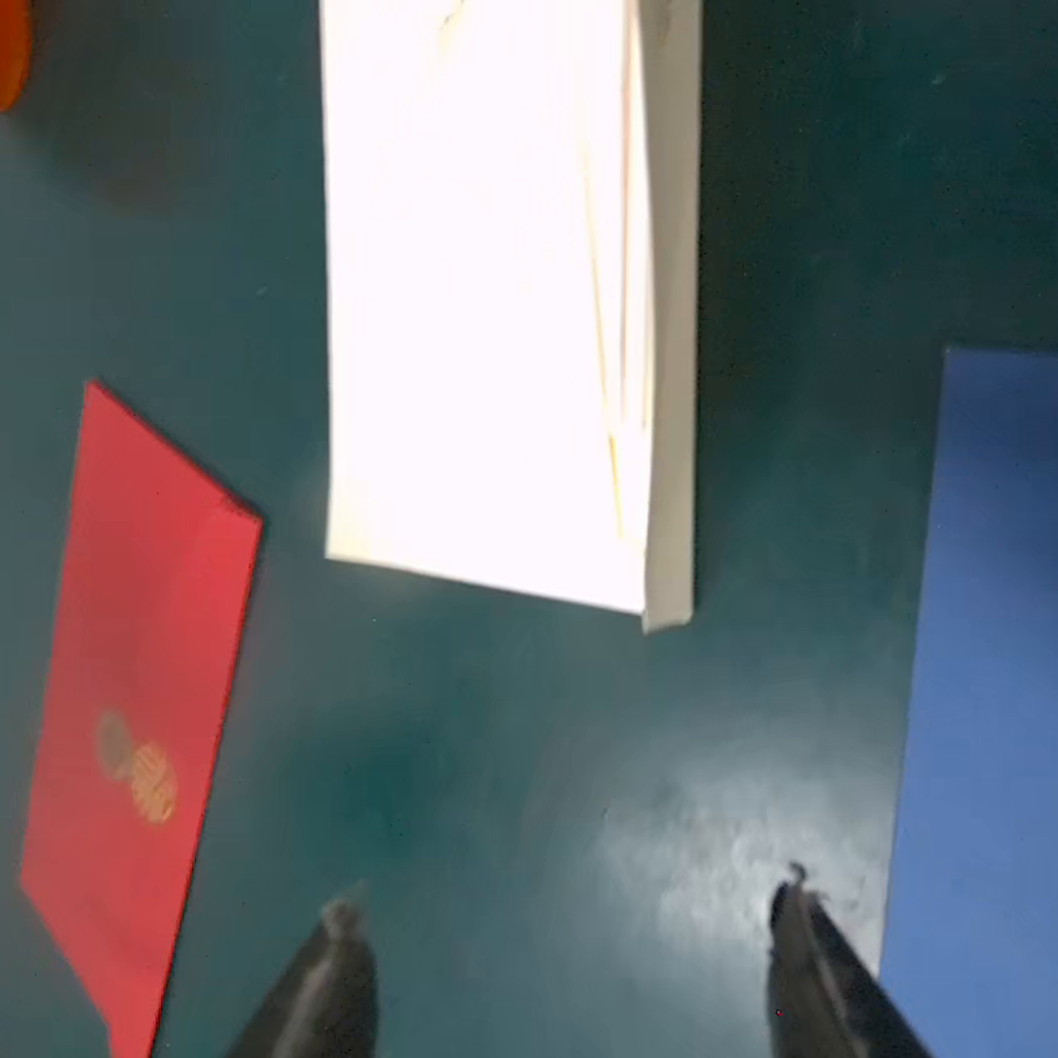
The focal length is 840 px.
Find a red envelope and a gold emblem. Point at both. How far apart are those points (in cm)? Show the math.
Red envelope: at (160, 537), depth ≈ 28.2 cm
Gold emblem: at (135, 766), depth ≈ 30.0 cm
Difference in the image plane ≈ 8.0 cm
Depth difference = 30.0 − 28.2 = 1.8 cm
Total distance = √(difference in the image plane² + depth difference²) = √(8.0² + 1.8²) = 8.2 cm
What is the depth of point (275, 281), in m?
0.240
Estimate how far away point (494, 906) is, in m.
0.204
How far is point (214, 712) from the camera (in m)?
0.269
